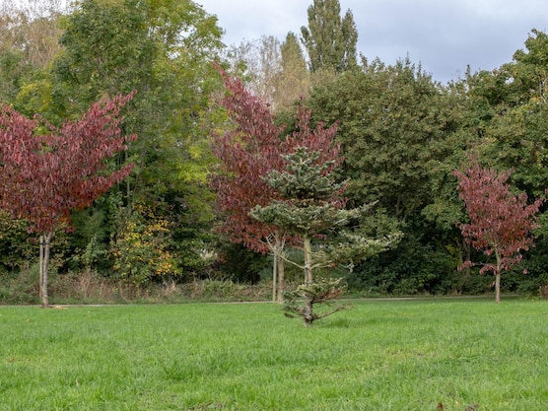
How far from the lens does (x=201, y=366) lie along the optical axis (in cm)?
609

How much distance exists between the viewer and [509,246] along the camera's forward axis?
19024 millimetres

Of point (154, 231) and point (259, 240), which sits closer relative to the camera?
point (259, 240)

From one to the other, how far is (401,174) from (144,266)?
1182 cm

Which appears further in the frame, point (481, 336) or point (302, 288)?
point (302, 288)

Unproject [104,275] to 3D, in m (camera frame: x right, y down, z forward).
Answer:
(-6.79, 2.81, 22.86)

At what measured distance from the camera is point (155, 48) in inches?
931

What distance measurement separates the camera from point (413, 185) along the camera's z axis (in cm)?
2662

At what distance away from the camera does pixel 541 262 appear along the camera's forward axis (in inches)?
987

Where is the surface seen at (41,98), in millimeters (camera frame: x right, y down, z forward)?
(-9410, -4356, 23013)

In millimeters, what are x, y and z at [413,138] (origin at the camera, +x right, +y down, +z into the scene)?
(6135, -2950, 25320)

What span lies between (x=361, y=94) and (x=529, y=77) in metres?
7.12

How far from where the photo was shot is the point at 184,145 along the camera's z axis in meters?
25.0

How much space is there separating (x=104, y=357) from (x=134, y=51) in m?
18.0

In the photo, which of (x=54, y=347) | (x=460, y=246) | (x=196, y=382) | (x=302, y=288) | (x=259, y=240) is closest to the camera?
(x=196, y=382)

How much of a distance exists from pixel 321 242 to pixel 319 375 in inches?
880

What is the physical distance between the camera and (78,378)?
18.2 feet

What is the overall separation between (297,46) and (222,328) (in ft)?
120

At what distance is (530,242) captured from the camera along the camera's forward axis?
759 inches

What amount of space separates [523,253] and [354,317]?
690 inches

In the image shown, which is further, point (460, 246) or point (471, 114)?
point (460, 246)

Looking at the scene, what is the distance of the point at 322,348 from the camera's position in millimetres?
7155

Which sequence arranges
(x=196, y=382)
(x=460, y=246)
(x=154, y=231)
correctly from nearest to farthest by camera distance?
1. (x=196, y=382)
2. (x=154, y=231)
3. (x=460, y=246)
